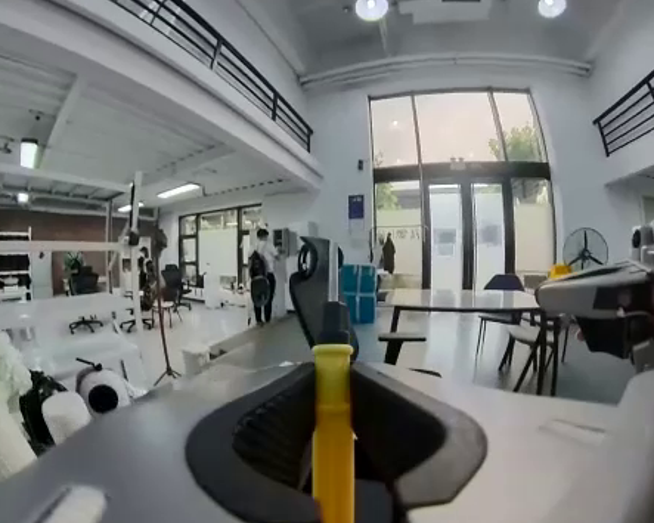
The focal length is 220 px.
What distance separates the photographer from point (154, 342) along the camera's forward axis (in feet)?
9.853

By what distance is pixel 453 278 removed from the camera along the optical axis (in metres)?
3.878

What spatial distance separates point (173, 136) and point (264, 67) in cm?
195.8

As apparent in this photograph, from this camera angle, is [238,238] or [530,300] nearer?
[530,300]

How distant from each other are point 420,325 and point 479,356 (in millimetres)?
1273

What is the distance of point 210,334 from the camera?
3.363 metres

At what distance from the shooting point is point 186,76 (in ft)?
4.738

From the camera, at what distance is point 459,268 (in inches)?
151.03

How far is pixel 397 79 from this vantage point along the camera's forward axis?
3.774 meters

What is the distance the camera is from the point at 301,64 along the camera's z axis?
3.659 metres

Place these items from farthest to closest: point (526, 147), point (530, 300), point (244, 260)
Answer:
point (244, 260)
point (526, 147)
point (530, 300)

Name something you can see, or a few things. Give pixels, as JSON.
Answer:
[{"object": "yellow handle", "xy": [331, 451]}]

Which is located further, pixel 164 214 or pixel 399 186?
pixel 164 214

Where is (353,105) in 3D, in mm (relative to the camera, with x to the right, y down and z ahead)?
(555, -3320, 4132)

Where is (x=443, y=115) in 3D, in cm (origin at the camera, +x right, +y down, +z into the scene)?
(236.4, -295.8, 371.3)

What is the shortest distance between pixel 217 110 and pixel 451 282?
4.475m

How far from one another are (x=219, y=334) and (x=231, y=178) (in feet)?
9.991

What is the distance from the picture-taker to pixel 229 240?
563.8 cm
